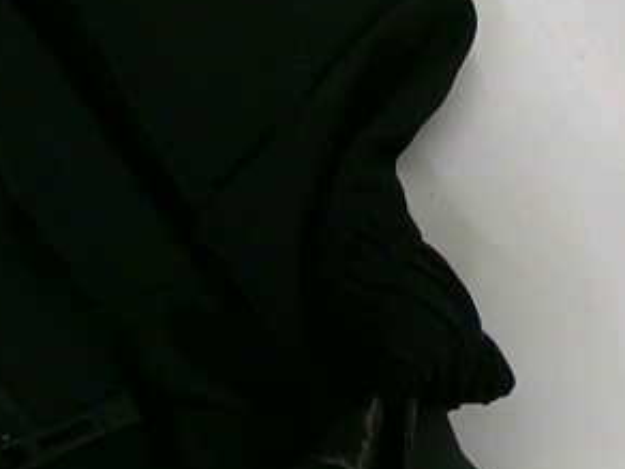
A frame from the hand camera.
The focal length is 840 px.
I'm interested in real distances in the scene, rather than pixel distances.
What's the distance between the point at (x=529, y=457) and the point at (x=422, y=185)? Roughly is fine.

6 cm

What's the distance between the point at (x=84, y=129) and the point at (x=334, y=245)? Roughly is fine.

5 cm

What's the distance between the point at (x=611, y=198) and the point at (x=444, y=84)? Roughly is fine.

4 cm

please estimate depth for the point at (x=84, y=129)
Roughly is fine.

16 cm

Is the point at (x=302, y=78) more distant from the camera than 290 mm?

no

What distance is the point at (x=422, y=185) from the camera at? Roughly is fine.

17 cm

